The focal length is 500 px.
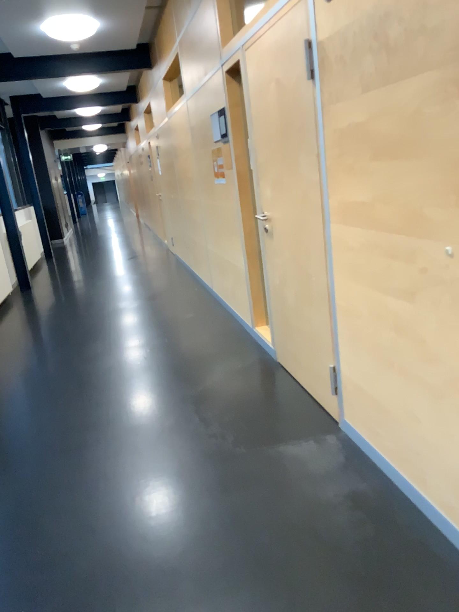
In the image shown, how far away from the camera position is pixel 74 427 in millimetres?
2965

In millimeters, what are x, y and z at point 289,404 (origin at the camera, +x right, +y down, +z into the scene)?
(352, 606, 2916)

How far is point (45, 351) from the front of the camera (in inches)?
171

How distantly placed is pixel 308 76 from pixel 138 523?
6.66 feet

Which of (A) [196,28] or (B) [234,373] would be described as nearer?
(B) [234,373]

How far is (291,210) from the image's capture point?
2.71 metres

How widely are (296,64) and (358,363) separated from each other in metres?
1.40

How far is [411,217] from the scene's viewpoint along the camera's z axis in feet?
5.44

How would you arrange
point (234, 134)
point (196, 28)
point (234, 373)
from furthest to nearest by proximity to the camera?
point (196, 28) → point (234, 134) → point (234, 373)

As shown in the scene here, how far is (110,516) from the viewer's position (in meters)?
2.13

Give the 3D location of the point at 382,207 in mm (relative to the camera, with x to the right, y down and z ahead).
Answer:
(559, -331, 1830)

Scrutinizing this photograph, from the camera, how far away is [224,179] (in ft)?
13.4

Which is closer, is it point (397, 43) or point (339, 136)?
point (397, 43)

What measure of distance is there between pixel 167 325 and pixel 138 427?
188 cm

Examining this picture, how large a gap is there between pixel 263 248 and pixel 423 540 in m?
2.10

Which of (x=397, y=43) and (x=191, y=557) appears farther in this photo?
(x=191, y=557)

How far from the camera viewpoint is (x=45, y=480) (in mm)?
2465

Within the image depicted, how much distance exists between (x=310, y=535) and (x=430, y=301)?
3.21 feet

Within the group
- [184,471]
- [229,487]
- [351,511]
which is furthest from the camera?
[184,471]

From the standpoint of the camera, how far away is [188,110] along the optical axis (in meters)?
4.78

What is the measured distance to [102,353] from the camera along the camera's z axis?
13.6 feet

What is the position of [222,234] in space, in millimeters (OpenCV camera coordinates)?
(-53, -572, 4434)

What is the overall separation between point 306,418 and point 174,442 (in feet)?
2.35
